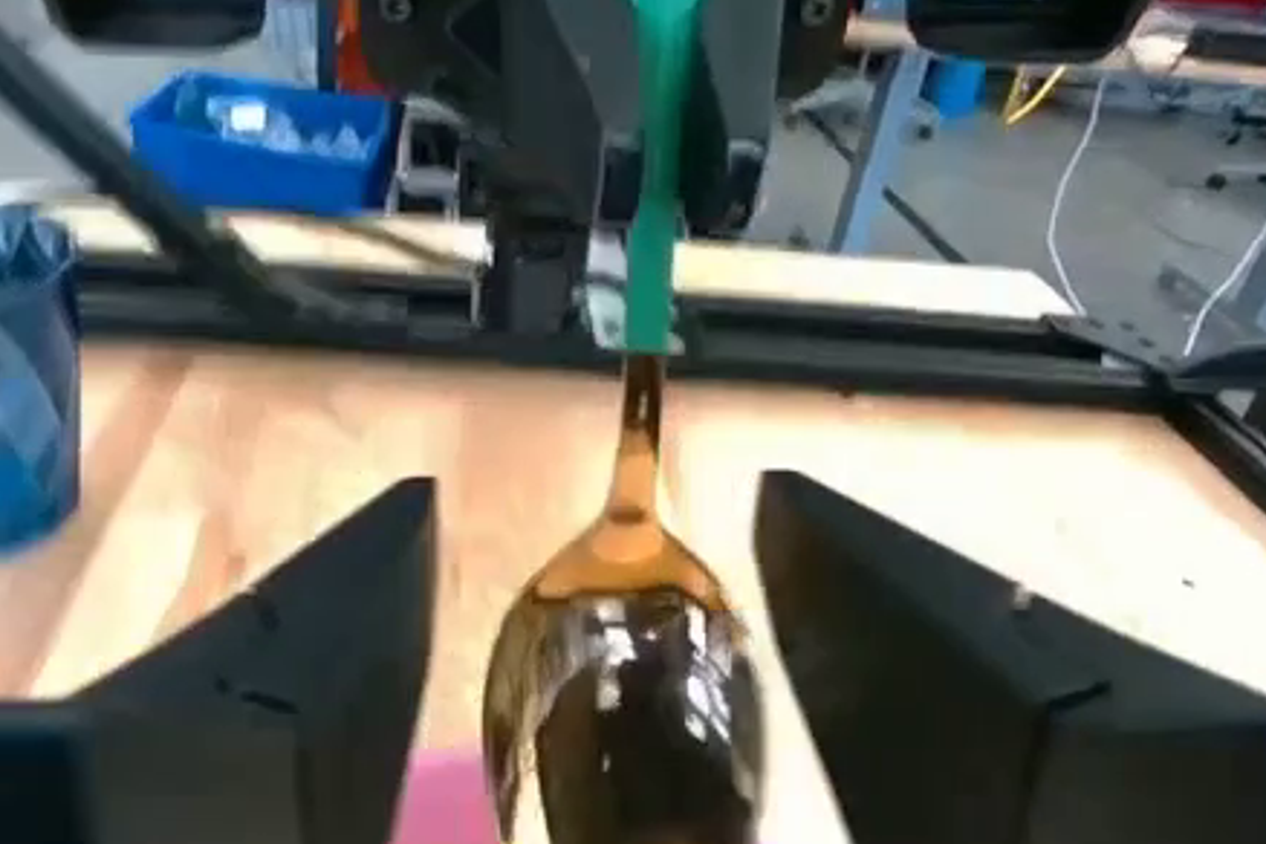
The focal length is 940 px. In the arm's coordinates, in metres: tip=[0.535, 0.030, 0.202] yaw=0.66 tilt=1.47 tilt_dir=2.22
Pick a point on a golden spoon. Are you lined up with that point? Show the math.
Golden spoon: pixel (619, 674)
Going straight down, the gripper lands at: (595, 507)
Error right in the picture ≈ 0.001 m
Error up in the picture ≈ -0.025 m
Picture right, in the arm's axes = (cos(yaw), sin(yaw)) = (cos(0.66), sin(0.66)) = (0.790, 0.613)
Picture up, in the arm's axes = (-sin(yaw), cos(yaw)) = (-0.613, 0.790)
Move = error right × picture right + error up × picture up = 0.001 × (0.790, 0.613) + (-0.025) × (-0.613, 0.790) = (0.016, -0.019) m
Target = tip + move = (0.535, 0.030) + (0.016, -0.019) = (0.551, 0.011) m
Length of the move = √(0.016² + (-0.019)²) = 0.025 m
Lined up (within 0.02 m)? 0.025 ≥ 0.02, so no
